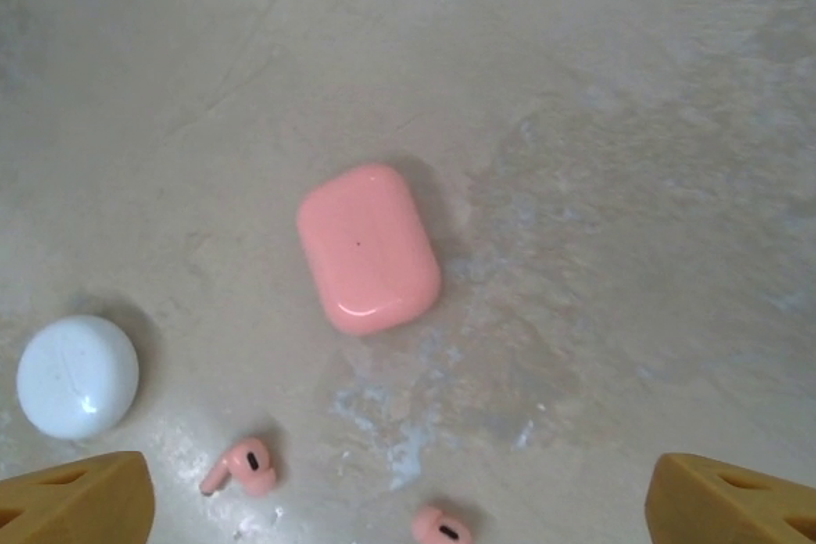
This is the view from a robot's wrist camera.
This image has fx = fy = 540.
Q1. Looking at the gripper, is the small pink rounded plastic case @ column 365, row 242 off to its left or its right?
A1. left

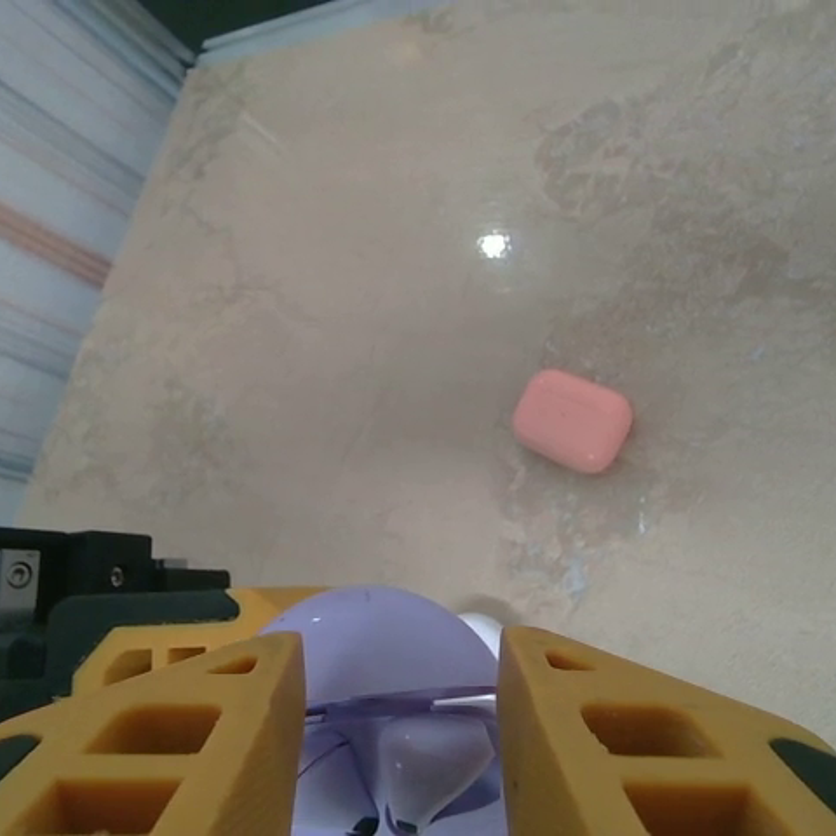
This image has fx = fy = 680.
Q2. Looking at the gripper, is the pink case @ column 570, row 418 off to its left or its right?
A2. right

